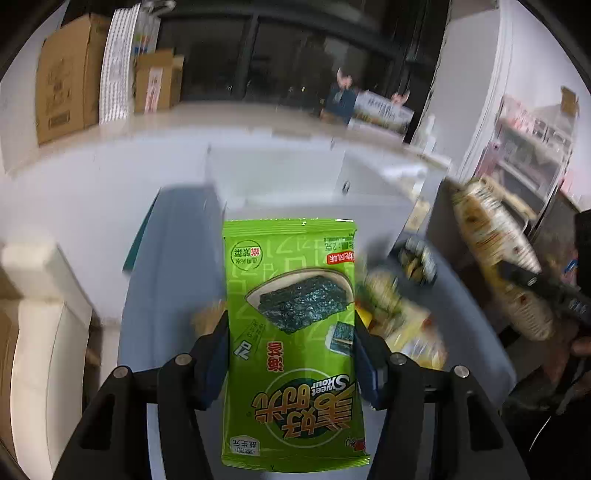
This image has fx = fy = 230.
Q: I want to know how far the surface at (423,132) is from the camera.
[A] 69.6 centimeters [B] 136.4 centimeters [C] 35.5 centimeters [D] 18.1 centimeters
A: A
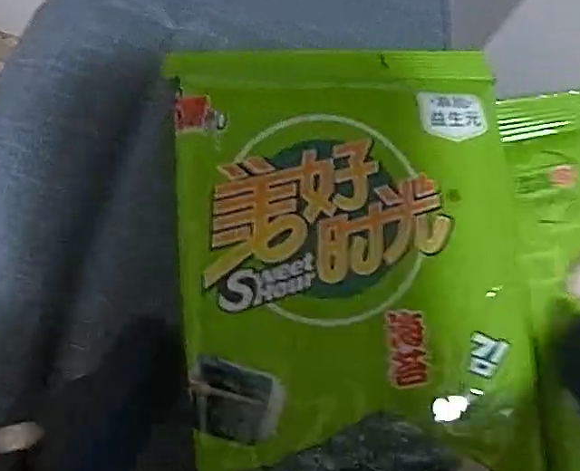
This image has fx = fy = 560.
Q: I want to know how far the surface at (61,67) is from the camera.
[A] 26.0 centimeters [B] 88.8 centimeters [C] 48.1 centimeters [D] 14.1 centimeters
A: D
